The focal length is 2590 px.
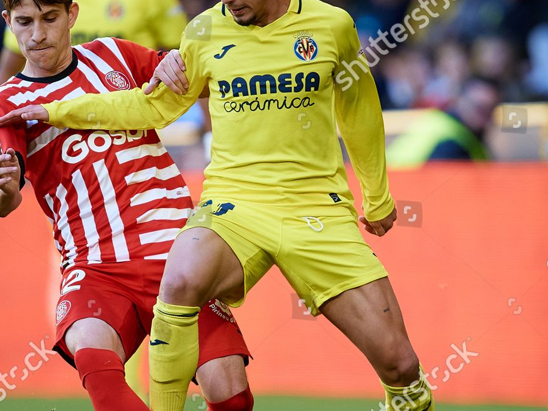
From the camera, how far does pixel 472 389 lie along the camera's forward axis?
17403mm

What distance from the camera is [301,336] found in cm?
1876

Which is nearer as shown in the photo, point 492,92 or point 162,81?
point 162,81

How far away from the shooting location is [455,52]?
21.0 meters

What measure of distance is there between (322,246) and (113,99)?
96 cm

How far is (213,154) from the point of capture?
9.59m

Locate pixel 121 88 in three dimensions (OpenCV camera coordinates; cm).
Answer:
(-58, -44, 979)

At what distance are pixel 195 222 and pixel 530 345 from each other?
7972mm

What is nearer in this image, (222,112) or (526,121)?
(222,112)

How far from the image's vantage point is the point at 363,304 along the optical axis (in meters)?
9.00

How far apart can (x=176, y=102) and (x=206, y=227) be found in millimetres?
556

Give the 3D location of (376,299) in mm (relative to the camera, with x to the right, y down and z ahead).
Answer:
(355, 325, 8990)

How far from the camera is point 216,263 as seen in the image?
8873 mm

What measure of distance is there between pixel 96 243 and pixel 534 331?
7.85 metres

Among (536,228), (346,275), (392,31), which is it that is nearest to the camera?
(346,275)

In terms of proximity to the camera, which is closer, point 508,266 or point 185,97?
point 185,97

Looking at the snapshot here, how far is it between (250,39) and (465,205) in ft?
28.6

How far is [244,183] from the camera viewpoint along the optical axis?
929cm

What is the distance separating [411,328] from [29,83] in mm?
8589

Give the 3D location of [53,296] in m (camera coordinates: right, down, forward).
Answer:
(-1.64, 0.67, 19.13)

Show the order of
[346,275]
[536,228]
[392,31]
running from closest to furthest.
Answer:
[346,275]
[536,228]
[392,31]

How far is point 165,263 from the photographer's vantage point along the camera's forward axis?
9.18 metres

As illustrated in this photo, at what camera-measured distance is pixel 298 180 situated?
30.3 ft
